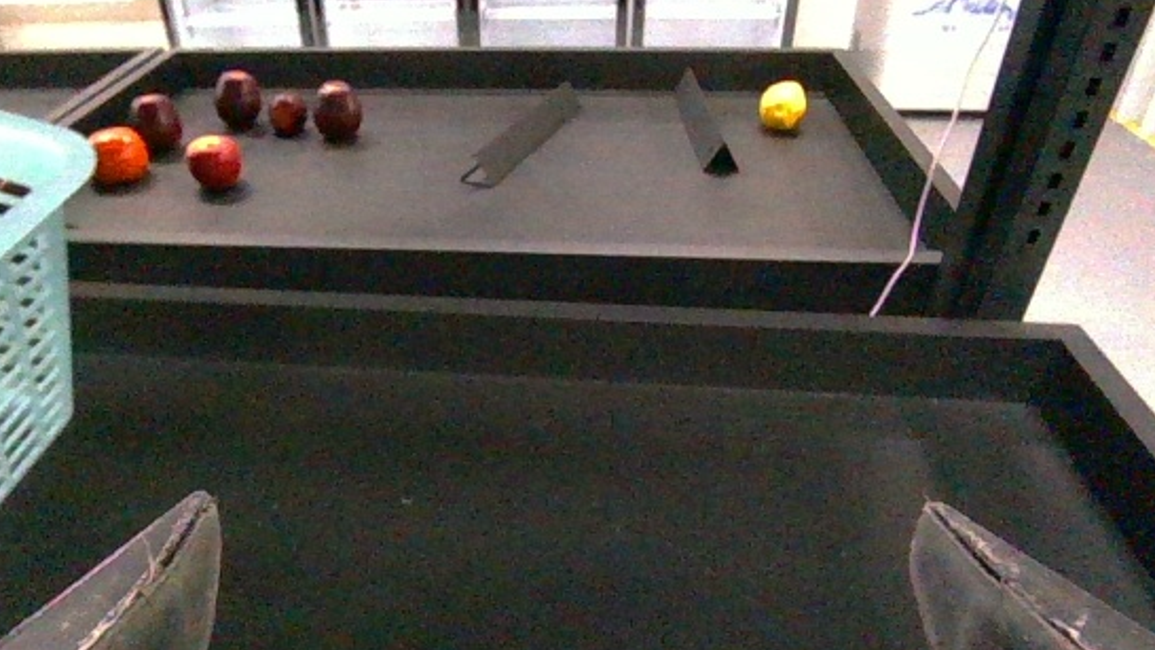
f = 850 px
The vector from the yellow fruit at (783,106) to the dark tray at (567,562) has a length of 926 millimeters.
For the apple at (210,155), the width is 69 millimeters.
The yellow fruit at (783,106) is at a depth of 1283 millimeters.
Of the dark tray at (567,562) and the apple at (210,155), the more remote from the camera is the apple.
